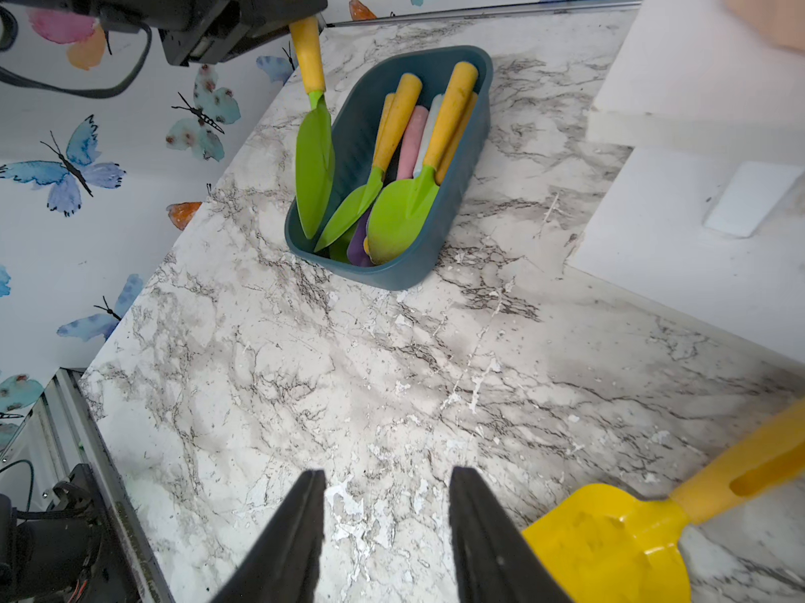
Q: Is the gripper more to the left than the storage box at pixel (395, 277) is?
A: Yep
Q: Is the gripper more to the left than the yellow scoop at pixel (614, 543) is?
A: Yep
Q: Compute the distance along the gripper's forward axis from the finger tips to the yellow scoop at pixel (614, 543).
A: 2.4 inches
Q: Which vertical adjustment, up or down in the camera picture, aims the jaws straight at the yellow scoop at pixel (614, 543)?
A: Down
